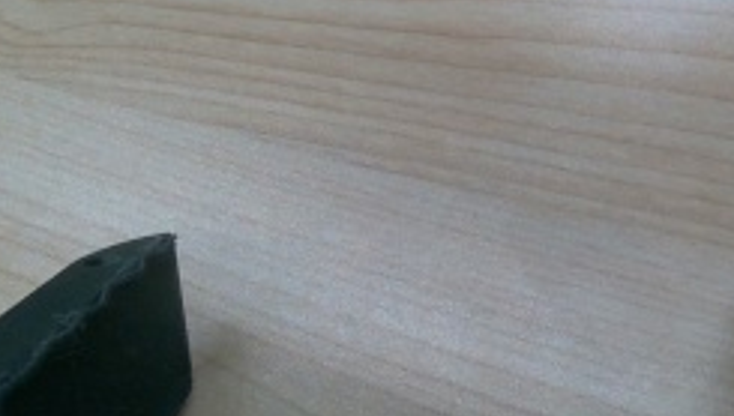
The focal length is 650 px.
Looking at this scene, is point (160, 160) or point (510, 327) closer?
point (510, 327)

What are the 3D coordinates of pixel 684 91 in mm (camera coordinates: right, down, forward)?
(69, -25, 134)

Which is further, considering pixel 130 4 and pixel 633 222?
pixel 130 4

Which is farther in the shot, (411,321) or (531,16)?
(531,16)

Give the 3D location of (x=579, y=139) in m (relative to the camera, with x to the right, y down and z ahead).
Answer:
(0.044, -0.014, 0.132)

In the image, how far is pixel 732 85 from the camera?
0.13 m

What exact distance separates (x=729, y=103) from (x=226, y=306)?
0.11m

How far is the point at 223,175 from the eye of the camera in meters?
0.14

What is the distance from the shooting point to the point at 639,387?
0.11 meters

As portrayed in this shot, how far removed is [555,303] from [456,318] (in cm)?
1.8

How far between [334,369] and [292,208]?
34 millimetres

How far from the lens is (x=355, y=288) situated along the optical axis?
0.403 feet

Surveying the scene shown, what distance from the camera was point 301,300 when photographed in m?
0.12

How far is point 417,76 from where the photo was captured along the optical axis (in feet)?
0.47

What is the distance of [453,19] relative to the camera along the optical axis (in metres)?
0.15

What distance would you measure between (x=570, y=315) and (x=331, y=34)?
0.08 m

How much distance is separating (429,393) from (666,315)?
0.04 m

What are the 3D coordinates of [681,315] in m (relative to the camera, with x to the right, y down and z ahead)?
(0.057, 0.020, 0.112)

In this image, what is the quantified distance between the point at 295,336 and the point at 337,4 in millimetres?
81

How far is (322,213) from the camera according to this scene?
0.13m

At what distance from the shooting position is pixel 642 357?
11.0 centimetres
